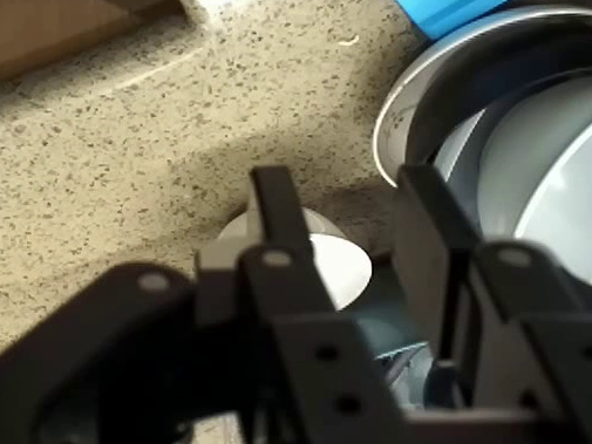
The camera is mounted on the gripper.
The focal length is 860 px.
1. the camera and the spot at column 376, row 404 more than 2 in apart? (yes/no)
Yes
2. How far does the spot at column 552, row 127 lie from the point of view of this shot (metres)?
About 0.467 m
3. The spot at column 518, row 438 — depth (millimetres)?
About 100 mm
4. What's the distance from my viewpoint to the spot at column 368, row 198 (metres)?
About 0.656 m
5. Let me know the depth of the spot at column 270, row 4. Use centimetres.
About 48.3 cm
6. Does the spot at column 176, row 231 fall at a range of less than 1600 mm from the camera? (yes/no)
Yes
